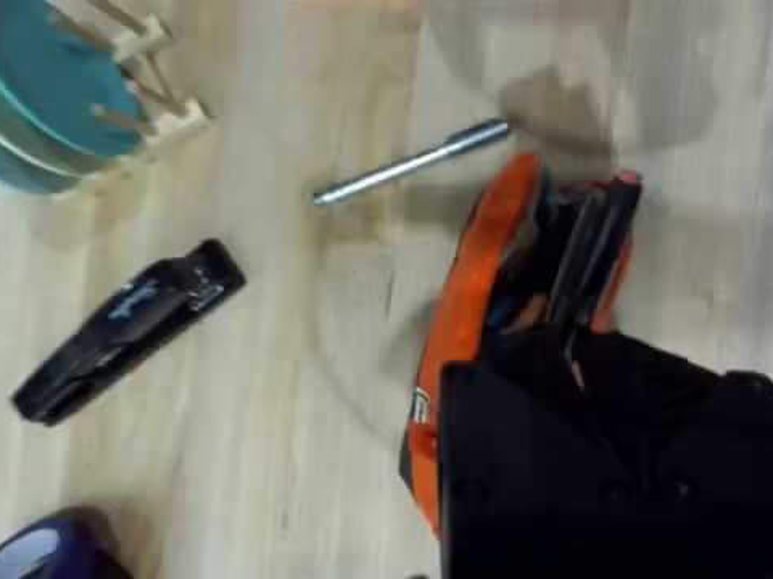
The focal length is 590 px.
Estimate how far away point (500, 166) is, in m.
0.395
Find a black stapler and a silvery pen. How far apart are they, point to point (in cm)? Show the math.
Black stapler: pixel (126, 328), depth ≈ 36.8 cm
Silvery pen: pixel (409, 164), depth ≈ 39.8 cm
Difference across the image ≈ 20.8 cm
Depth difference = 39.8 - 36.8 = 3.0 cm
Distance = sqrt(difference across the image^2 + depth difference^2) = sqrt(20.8^2 + 3.0^2) = 21.0 cm
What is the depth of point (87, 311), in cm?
43.3
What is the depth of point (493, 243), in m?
0.304
